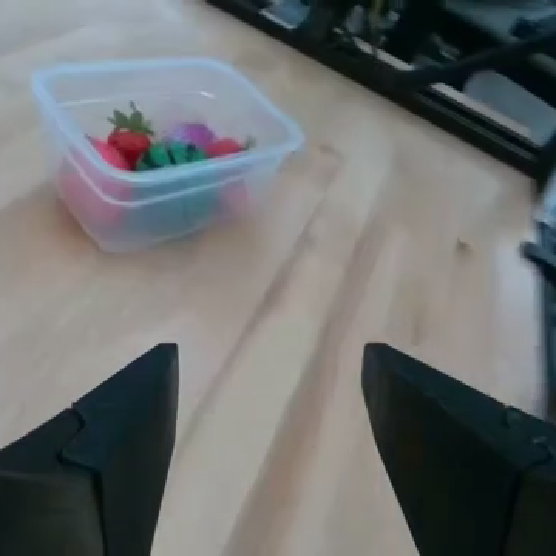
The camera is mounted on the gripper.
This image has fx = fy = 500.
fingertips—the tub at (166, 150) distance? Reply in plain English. The separation between the fingertips and the tub at (166, 150) measures 28 cm.
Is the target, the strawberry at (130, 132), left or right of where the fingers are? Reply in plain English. To center on the strawberry at (130, 132), the arm must translate left.
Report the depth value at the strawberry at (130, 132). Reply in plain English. Along the camera's viewing axis, the strawberry at (130, 132) is 37 cm out.
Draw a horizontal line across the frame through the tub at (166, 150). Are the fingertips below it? Yes.
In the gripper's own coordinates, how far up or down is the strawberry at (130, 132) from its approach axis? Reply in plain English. In the gripper's frame, the vertical correction needed to align with the strawberry at (130, 132) is 3 cm up.
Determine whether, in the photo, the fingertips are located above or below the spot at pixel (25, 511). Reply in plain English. In the photo, the fingertips are above the spot at pixel (25, 511).
